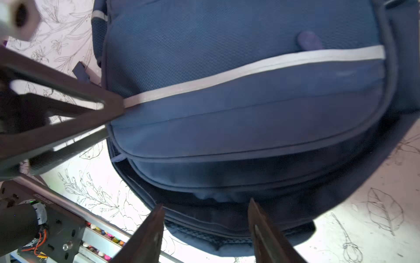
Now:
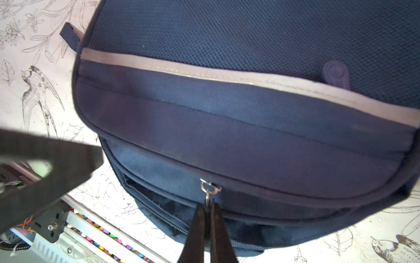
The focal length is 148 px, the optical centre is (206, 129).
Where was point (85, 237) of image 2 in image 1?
[103, 256]
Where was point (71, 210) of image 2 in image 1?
[88, 226]
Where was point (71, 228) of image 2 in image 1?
[87, 247]
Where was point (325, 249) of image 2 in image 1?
[376, 230]
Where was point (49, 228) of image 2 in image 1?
[64, 248]
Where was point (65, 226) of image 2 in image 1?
[81, 246]
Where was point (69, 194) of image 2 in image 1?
[86, 207]
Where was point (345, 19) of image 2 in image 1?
out of view
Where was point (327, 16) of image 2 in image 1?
out of view
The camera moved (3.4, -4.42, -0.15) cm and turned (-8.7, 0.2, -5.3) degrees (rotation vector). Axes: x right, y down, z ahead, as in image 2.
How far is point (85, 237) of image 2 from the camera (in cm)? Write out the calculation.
In image 1: (103, 256)
Lens distortion: small, but non-square pixels can throw off triangulation
Estimated depth ≈ 26.9 cm
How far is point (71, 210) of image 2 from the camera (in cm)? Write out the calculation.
In image 1: (88, 226)
Lens distortion: small, but non-square pixels can throw off triangulation
Estimated depth ≈ 27.1 cm
